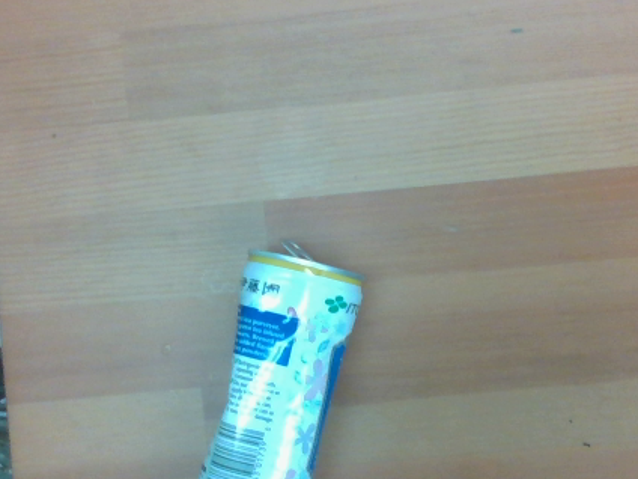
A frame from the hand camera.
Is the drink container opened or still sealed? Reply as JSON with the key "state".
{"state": "opened"}
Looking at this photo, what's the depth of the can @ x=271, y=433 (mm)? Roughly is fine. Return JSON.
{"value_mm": 379}
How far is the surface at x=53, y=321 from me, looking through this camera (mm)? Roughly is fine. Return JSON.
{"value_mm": 423}
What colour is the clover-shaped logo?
The clover-shaped logo is green.
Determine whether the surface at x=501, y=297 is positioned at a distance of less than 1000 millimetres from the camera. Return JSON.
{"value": true}
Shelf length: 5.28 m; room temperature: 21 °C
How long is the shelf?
The shelf is 5.28 m long.
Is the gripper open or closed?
The gripper isn't visible in this photo, so I can't tell whether it is open or closed.
